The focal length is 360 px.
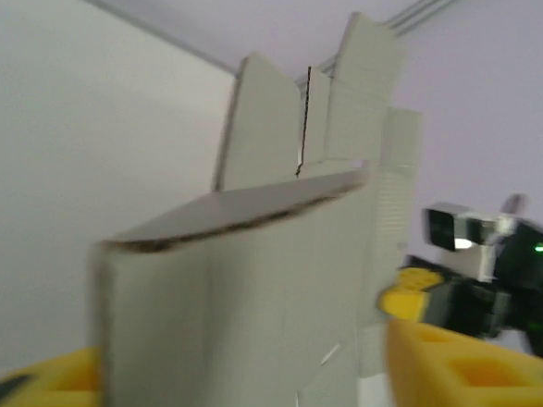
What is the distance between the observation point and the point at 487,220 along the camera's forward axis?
335mm

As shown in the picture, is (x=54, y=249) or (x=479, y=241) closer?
(x=54, y=249)

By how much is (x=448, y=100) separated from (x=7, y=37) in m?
0.73

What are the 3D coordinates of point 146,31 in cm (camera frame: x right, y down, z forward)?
(-17.7, -24.3, 51.4)

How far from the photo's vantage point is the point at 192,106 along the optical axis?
0.54m

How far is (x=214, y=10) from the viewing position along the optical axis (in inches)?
22.66

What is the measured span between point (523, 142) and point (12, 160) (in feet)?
2.54

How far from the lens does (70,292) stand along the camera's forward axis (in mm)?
279

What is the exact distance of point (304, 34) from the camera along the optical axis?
2.375ft

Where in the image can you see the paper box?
(261, 289)

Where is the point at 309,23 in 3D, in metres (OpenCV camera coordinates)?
(0.074, -0.348, 0.699)

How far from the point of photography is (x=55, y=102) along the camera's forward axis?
335mm

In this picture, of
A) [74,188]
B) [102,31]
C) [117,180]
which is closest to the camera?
[74,188]

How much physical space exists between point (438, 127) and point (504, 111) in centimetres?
12.0

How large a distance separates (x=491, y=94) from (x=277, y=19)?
0.44 m

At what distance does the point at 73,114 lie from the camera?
348mm

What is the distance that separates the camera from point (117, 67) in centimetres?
42.9

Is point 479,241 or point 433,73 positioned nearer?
point 479,241
